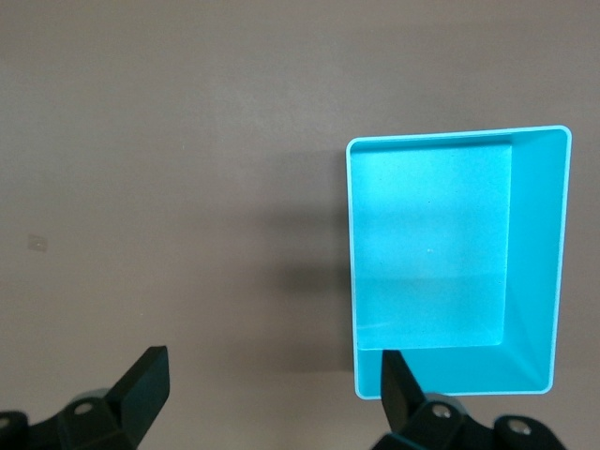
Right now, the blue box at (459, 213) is 41.9 centimetres from the gripper tips.
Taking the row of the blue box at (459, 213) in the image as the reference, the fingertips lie below it.
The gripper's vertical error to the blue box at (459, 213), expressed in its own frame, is 3.8 centimetres up.
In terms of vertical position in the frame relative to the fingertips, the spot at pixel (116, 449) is further down.
